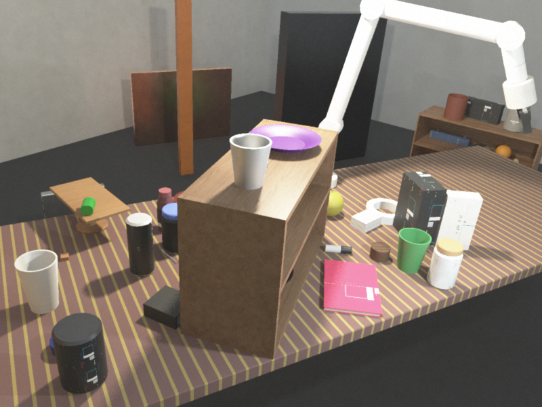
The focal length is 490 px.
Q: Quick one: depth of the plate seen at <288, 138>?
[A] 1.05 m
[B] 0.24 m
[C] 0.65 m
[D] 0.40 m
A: A
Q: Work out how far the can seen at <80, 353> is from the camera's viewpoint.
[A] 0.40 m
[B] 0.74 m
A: B
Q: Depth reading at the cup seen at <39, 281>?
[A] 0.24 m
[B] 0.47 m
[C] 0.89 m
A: C
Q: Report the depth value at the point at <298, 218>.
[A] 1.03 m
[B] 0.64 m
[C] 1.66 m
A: A
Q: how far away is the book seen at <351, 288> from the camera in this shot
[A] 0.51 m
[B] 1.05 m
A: B
